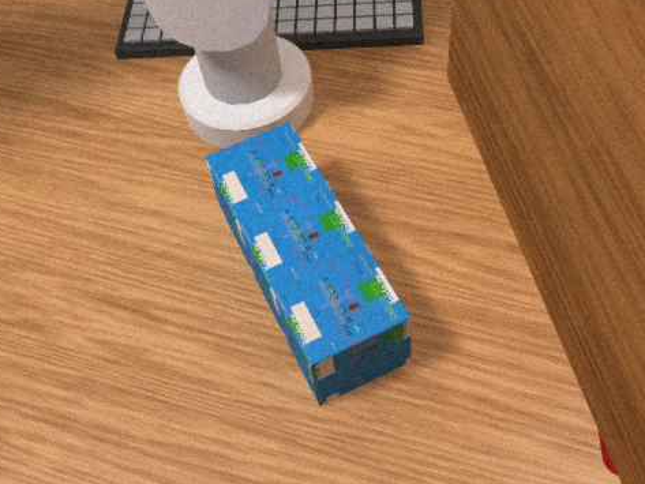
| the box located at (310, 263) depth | 52.3cm |
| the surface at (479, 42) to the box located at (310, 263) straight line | 22.0cm |
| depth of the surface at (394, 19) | 73.1cm |
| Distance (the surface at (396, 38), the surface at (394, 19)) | 2.4cm |
